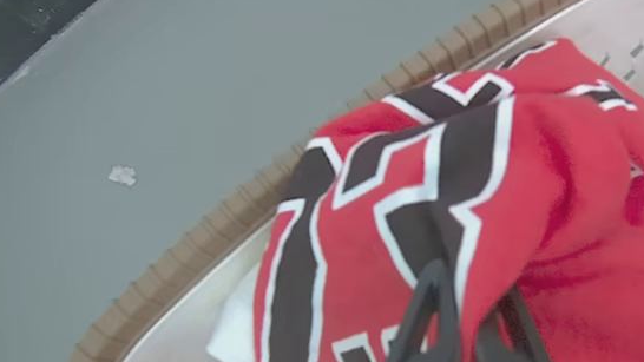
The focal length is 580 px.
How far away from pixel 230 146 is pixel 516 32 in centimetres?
21.8

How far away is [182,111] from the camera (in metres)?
0.374

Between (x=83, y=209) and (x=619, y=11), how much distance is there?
0.312m

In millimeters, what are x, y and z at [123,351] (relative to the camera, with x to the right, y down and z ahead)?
(-53, 47, 174)

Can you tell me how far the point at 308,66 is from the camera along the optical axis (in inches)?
14.22

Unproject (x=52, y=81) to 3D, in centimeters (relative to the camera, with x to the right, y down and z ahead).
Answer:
(-16.1, -6.1, 40.7)

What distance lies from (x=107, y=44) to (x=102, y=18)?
0.069ft

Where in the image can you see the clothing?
[621, 257]

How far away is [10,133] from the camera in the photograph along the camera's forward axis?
40.1 centimetres

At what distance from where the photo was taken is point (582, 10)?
167 millimetres

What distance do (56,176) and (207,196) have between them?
0.311 feet

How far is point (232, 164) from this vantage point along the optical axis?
353mm

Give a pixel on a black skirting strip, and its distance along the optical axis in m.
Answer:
[19, 22], 0.404 m

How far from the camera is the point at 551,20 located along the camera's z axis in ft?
0.553

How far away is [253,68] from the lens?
0.371 meters

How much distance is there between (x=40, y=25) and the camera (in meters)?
0.410
